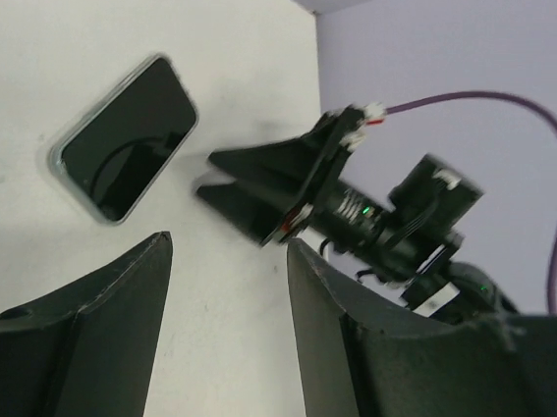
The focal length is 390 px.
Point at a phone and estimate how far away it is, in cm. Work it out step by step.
Pixel: (126, 140)
Edges: (97, 104), (163, 168)
Size in pixels = sqrt((163 - 97)^2 + (168 - 104)^2) = 92 px
Actual size ≈ 7.5 cm
Depth = focal length * actual size / size in pixels = 390 * 7.5 / 92 = 31.8 cm
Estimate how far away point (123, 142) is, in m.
0.302
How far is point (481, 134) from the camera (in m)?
0.566
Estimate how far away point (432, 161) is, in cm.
31.8
